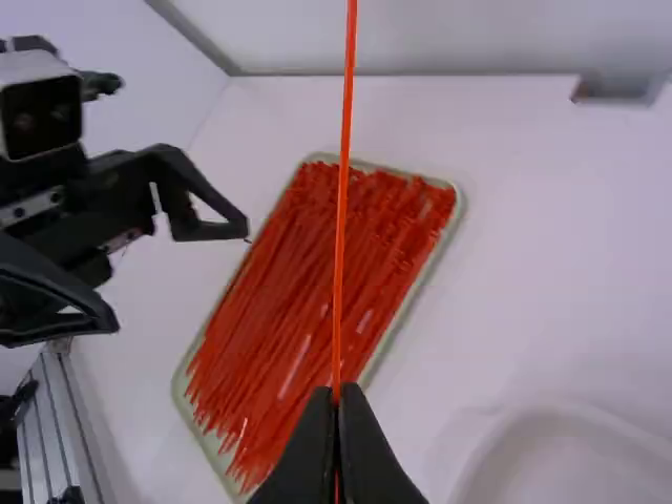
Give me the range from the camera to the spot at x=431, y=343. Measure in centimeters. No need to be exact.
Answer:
35 cm
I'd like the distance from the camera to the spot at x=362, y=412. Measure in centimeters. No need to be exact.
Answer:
8 cm
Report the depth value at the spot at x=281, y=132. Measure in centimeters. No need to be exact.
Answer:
65 cm
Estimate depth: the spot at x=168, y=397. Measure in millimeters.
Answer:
543 mm
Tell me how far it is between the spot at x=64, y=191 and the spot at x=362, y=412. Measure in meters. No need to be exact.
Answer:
0.23 m
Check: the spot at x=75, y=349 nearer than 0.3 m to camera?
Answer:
Nope
